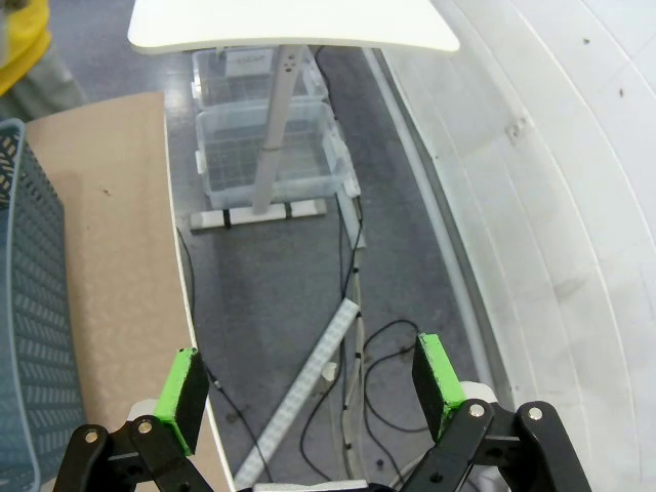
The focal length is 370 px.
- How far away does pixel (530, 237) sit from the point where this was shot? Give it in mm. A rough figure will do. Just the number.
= 1088
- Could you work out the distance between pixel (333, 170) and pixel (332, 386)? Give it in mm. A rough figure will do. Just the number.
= 806
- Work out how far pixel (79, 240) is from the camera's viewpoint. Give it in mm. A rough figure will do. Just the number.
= 330
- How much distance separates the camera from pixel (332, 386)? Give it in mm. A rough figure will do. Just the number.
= 1195
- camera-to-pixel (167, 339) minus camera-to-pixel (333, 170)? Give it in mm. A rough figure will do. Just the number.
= -1115
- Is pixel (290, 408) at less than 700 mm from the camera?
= No
